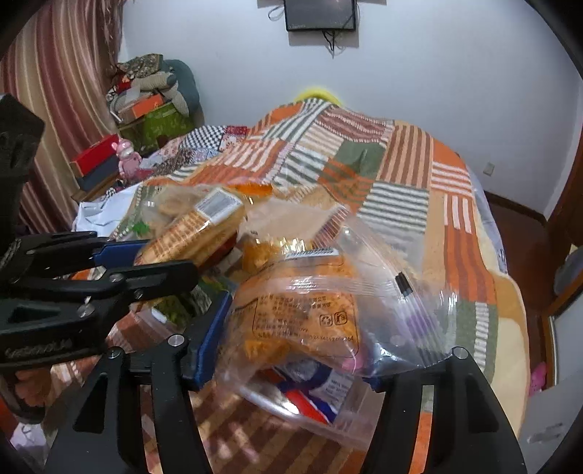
> what's the real distance the container near (x=328, y=427) to the surface at (x=273, y=256)
Roughly is fine.
13 cm
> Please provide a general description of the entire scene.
Black gripper jaws reach in towards clear plastic packaging with orange-brown contents in the foreground. Behind it is a bed with a patchwork cover of striped and plain pieces, against a pale wall. A curtain and a pile of assorted belongings are at the left.
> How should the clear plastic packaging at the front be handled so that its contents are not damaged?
Grip gently, without squeezing.
> Which is further off, the container near (x=328, y=427) or the surface at (x=302, y=189)?
the surface at (x=302, y=189)
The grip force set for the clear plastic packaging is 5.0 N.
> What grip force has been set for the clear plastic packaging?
The grip force set for the clear plastic packaging is 5.0 N.
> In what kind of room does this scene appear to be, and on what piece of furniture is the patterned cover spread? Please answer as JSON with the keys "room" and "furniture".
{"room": "bedroom", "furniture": "bed"}
> Estimate how far from the lens the surface at (x=219, y=268) is. Roughly is fine.
17 cm
